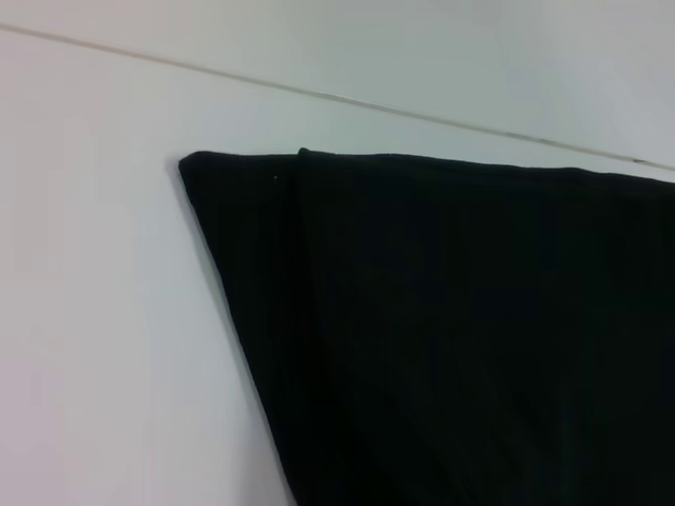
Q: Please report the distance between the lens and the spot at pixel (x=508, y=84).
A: Close to 469 mm.
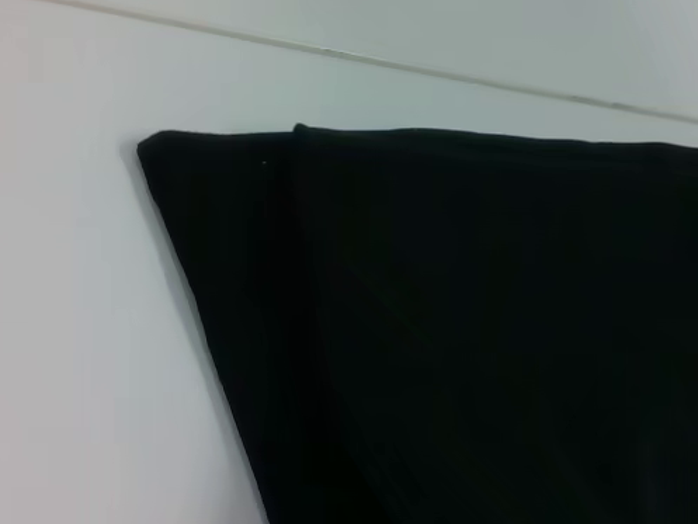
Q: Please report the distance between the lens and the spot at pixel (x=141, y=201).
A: Close to 259 mm.
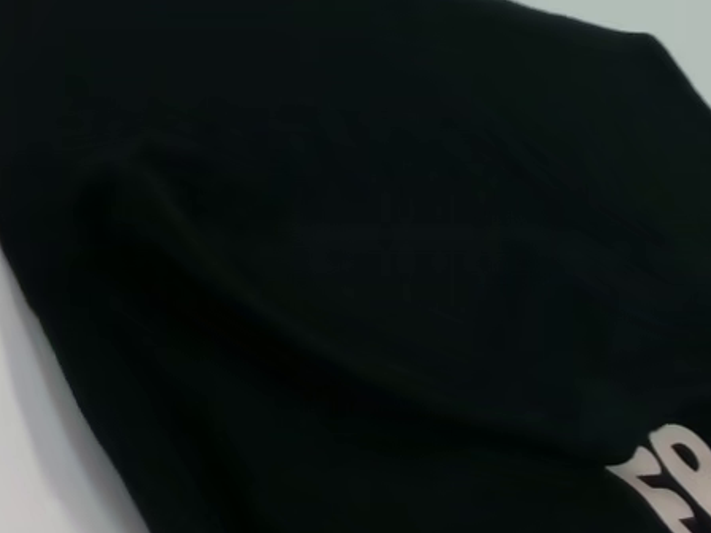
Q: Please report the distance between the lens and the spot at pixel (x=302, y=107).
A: Close to 418 mm.
